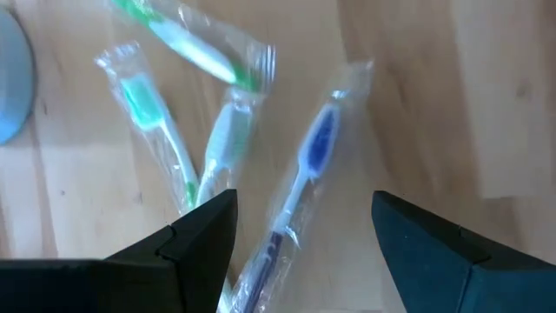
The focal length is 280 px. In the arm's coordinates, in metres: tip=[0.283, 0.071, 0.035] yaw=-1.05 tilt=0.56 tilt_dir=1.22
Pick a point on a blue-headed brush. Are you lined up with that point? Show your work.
Blue-headed brush: at (306, 169)
Spot straight below the gripper: (318, 203)
Offset right in the picture ≈ -0.003 m
Offset up in the picture ≈ 0.015 m
Picture right, in the arm's axes = (cos(yaw), sin(yaw)) = (cos(-1.05), sin(-1.05)) = (0.498, -0.867)
Picture up, in the arm's axes = (-sin(yaw), cos(yaw)) = (0.867, 0.498)
Move = offset right * picture right + offset up * picture up = -0.003 * (0.498, -0.867) + 0.015 * (0.867, 0.498) = (0.012, 0.010) m
Goal = tip + move = (0.283, 0.071) + (0.012, 0.010) = (0.295, 0.081) m
Distance to move = sqrt(0.012^2 + 0.010^2) = 0.016 m
Lined up (within 0.02 m)? 0.016 < 0.02, so yes
